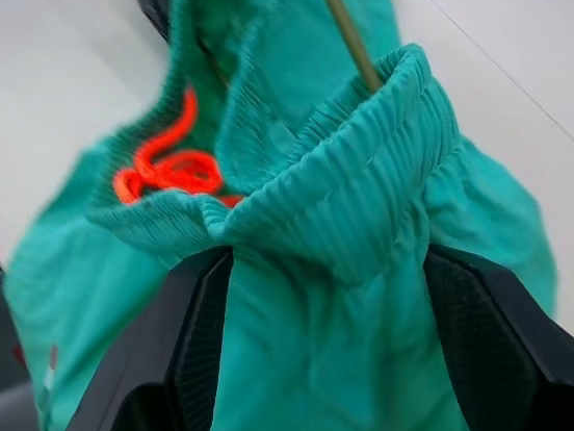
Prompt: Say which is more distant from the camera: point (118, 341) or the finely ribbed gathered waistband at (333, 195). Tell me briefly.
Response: I'd go with the finely ribbed gathered waistband at (333, 195).

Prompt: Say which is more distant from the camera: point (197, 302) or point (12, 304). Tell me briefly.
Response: I'd go with point (12, 304).

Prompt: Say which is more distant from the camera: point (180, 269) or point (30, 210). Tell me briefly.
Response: I'd go with point (30, 210).

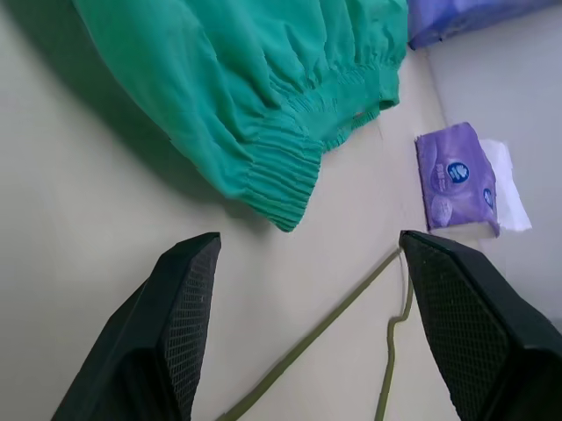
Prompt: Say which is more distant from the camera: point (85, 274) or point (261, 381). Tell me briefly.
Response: I'd go with point (261, 381).

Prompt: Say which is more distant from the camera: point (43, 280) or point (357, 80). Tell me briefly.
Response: I'd go with point (357, 80).

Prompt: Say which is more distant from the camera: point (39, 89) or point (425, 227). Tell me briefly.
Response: I'd go with point (425, 227).

